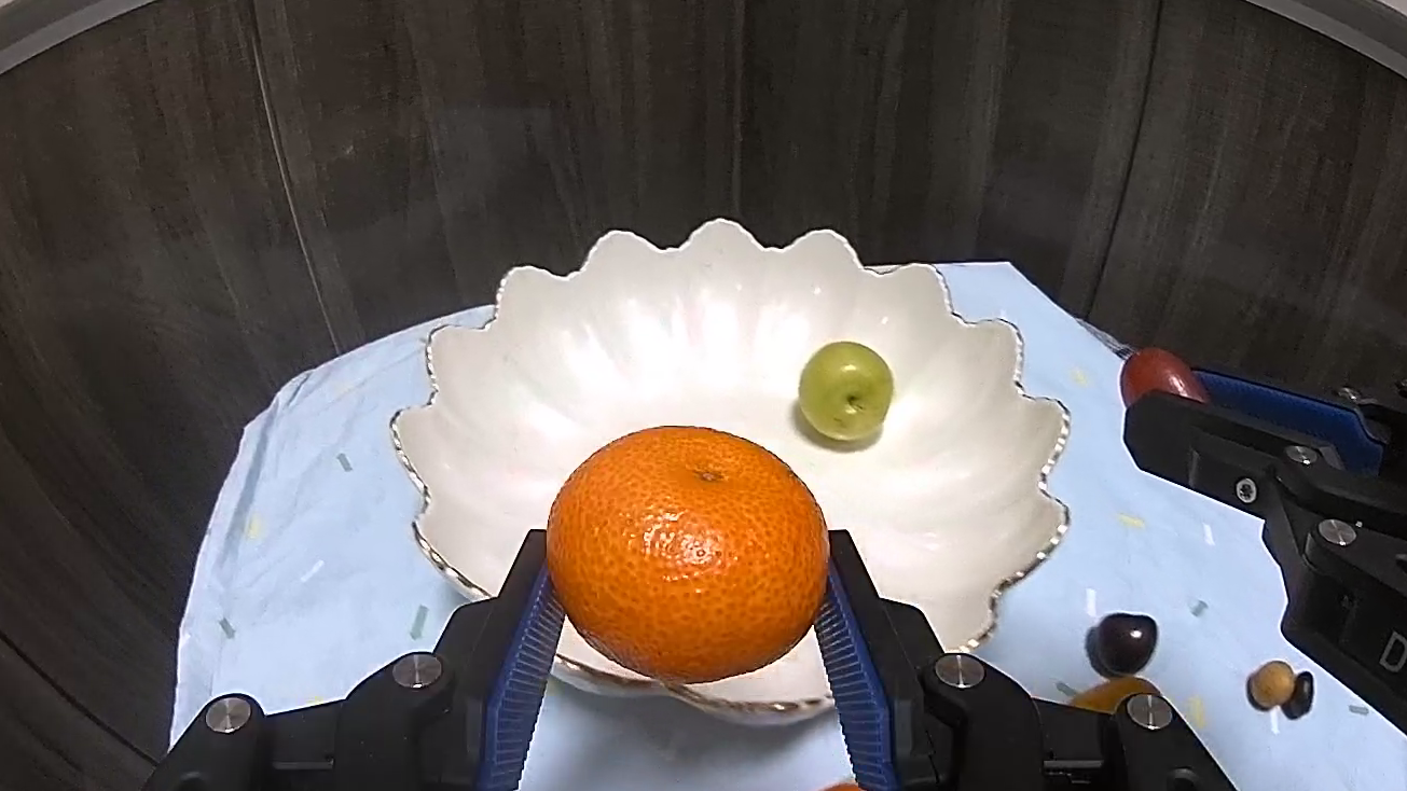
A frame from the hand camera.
direction to move the large orange mandarin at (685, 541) to reach the dark cherry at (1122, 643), left or right: right
For the white scalloped bowl at (703, 332) to get to the dark cherry, it must be dragged across the image to the right.
Compared with the dark cherry, the white scalloped bowl at (703, 332) is, in distance from the camera, farther.
toward the large orange mandarin, the camera-relative depth direction for the dark cherry: closer
Along the image's vertical axis, the white scalloped bowl at (703, 332) is displaced from the large orange mandarin in this direction: up.
